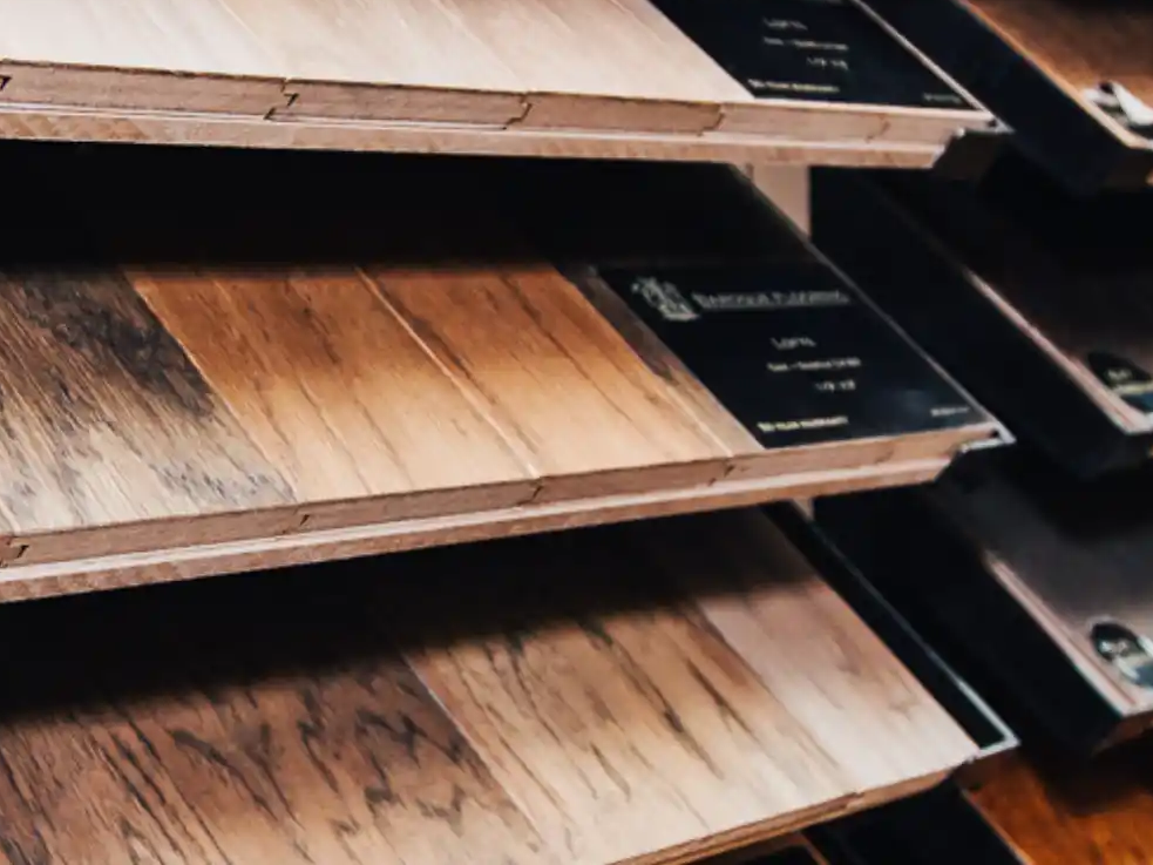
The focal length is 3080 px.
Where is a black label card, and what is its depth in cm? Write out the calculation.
Location: (792, 351)
Edges: (602, 274), (977, 423)
Apparent size = √((977 - 602)² + (423 - 274)²) = 404 px
Actual size ≈ 18.7 cm
Depth = focal length · actual size / apparent size = 3080 · 18.7 / 404 = 142.6 cm
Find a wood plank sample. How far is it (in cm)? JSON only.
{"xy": [99, 351], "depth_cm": 116.9}
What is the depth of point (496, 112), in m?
1.180
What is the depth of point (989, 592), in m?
1.583
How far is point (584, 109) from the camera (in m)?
1.214
